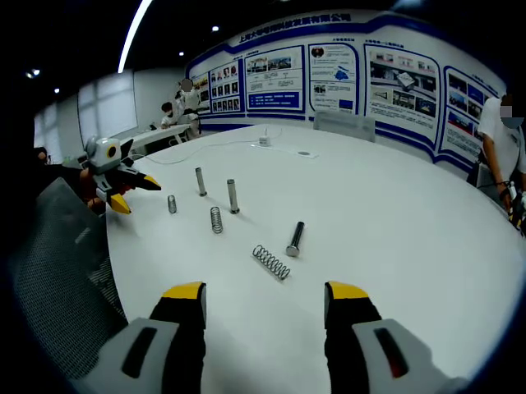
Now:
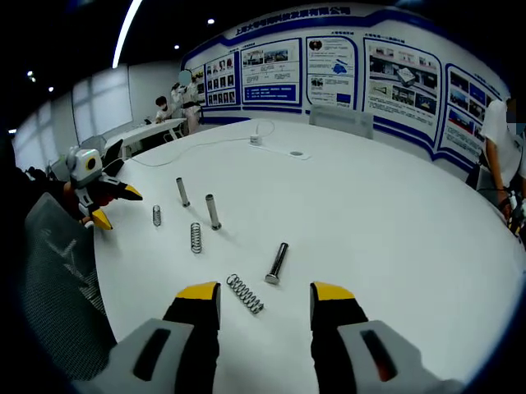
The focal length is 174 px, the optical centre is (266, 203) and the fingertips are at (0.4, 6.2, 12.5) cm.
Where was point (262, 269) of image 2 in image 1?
[282, 244]
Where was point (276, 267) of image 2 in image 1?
[295, 240]
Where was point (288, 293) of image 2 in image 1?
[307, 264]
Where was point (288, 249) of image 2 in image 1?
[304, 228]
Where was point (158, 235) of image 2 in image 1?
[174, 221]
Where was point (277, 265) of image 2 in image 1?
[296, 239]
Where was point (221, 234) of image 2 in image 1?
[239, 217]
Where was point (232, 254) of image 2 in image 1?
[251, 233]
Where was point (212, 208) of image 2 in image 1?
[232, 193]
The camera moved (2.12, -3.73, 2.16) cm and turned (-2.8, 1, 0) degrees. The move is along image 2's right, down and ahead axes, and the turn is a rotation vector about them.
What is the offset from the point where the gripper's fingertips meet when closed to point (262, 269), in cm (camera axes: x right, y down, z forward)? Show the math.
In image 1: (282, 244)
Lens distortion: small
With the camera's turn undone = (282, 244) rotated by (2.8, -1, 0) degrees = (279, 235)
Shift in y = 235 − 269 = -34 px
Pixels from centre = 235 − 203 = 32 px
Depth = (focal length × move down − pixels from centre × move ahead) / shift = (174 × (-3.73) − 32 × 2.16) / (-34) = (-649.02 − 69.12) / (-34) = -718.14 / (-34) = 21.1 cm
Right of the camera ≈ -0.4 cm
Down from the camera ≈ 8.5 cm
From the fingertips = (right, down, depth) − fingertips = (-0.4, 8.5, 21.1) − (0.4, 6.2, 12.5) = (-0.8, 2.3, 8.6) cm
Between the fingers? no
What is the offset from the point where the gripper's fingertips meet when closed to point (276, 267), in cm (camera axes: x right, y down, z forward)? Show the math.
In image 1: (295, 240)
Lens distortion: small
With the camera's turn undone = (295, 240) rotated by (2.8, -1, 0) degrees = (292, 231)
Shift in y = 231 − 267 = -36 px
Pixels from centre = 231 − 203 = 28 px
Depth = (focal length × move down − pixels from centre × move ahead) / shift = (174 × (-3.73) − 28 × 2.16) / (-36) = (-649.02 − 60.48) / (-36) = -709.5 / (-36) = 19.7 cm
Right of the camera ≈ 1.2 cm
Down from the camera ≈ 7.6 cm
From the fingertips = (right, down, depth) − fingertips = (1.2, 7.6, 19.7) − (0.4, 6.2, 12.5) = (0.8, 1.4, 7.2) cm
Between the fingers? no
